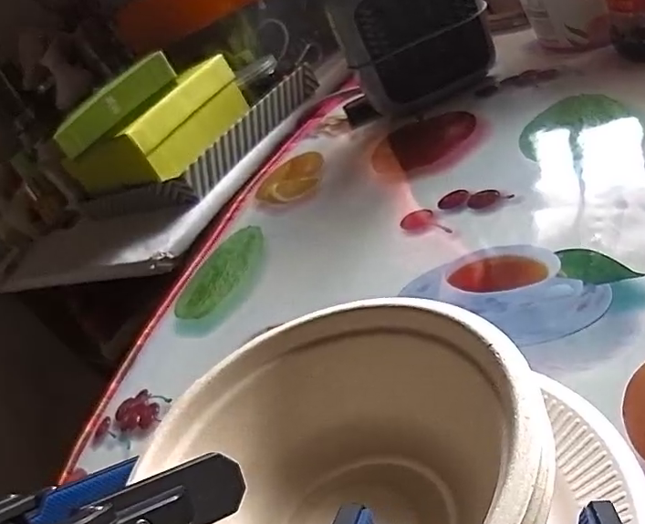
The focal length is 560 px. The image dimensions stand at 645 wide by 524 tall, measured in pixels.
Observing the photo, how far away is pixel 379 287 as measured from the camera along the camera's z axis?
0.305 metres

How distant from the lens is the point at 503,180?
0.322m

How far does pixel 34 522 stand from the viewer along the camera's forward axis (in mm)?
159

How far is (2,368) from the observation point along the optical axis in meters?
0.997

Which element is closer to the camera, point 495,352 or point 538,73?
point 495,352

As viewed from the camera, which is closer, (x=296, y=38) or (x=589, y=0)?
(x=589, y=0)

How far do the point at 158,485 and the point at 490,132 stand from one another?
32.2 cm

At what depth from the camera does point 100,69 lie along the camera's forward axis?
0.898 metres

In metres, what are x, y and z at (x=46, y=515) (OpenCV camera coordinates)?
(-0.100, 0.078, 0.162)

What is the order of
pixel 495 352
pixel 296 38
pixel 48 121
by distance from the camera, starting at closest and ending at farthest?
1. pixel 495 352
2. pixel 296 38
3. pixel 48 121

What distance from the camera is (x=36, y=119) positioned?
0.963 metres

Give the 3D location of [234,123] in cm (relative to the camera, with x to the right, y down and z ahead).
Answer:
(-10.8, -16.3, 64.3)

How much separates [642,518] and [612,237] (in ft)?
0.500

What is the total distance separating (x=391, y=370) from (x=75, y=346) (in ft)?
3.557

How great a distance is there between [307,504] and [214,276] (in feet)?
0.827

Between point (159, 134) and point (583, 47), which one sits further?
point (159, 134)

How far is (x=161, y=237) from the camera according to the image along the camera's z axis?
56.0 cm

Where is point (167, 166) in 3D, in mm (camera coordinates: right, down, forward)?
(-171, -107, 591)

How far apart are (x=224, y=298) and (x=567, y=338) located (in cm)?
24.0

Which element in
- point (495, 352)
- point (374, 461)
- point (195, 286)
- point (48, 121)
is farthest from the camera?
point (48, 121)

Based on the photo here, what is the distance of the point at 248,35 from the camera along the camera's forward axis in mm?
690

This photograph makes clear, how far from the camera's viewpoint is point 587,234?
0.829 feet

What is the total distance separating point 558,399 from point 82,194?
0.787m
